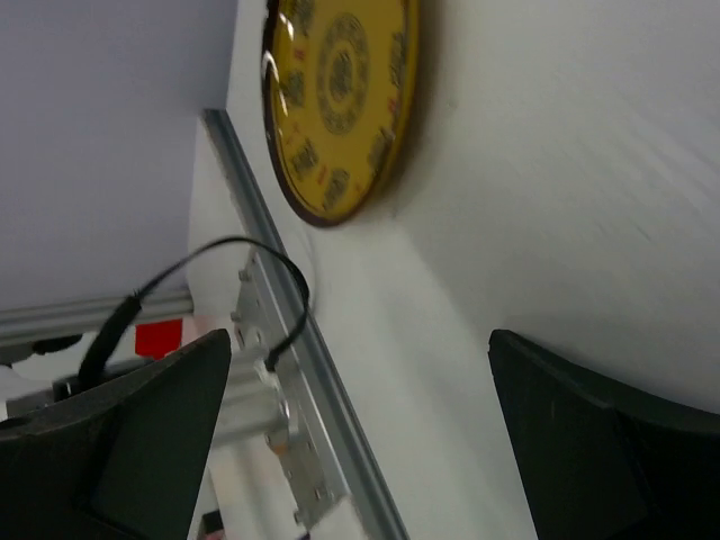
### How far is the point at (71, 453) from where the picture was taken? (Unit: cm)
6.8

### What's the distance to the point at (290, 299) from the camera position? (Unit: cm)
30.2

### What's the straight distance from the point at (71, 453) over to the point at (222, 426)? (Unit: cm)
23.6

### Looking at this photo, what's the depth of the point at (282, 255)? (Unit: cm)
30.7

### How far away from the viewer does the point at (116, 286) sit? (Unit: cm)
59.8

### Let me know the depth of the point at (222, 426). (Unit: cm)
28.8

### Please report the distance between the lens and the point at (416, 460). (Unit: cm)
20.2

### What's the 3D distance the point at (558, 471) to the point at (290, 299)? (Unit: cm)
22.5

